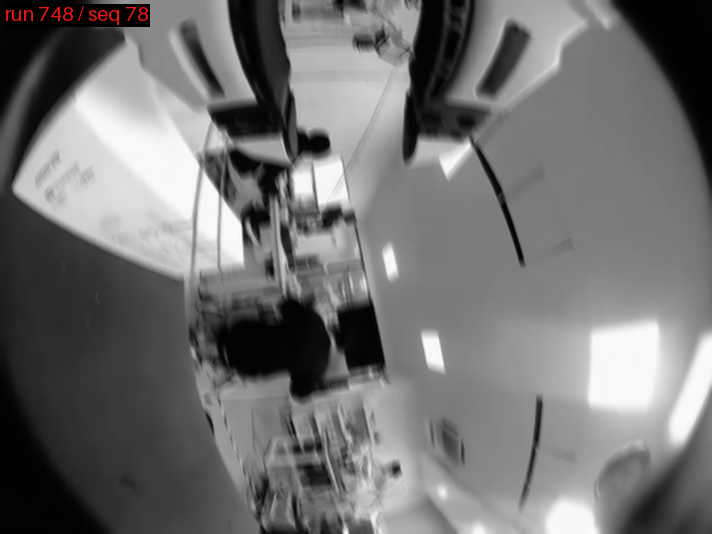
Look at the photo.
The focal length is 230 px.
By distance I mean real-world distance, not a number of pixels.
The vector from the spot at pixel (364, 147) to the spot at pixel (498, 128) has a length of 7.5 feet.
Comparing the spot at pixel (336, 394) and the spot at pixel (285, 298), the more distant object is the spot at pixel (336, 394).
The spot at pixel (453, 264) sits 8.8 feet from the camera.
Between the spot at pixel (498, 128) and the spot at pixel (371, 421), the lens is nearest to the spot at pixel (498, 128).
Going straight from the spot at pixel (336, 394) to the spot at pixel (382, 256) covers 10.4 feet.
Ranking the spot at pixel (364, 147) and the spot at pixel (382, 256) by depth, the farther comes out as the spot at pixel (382, 256).
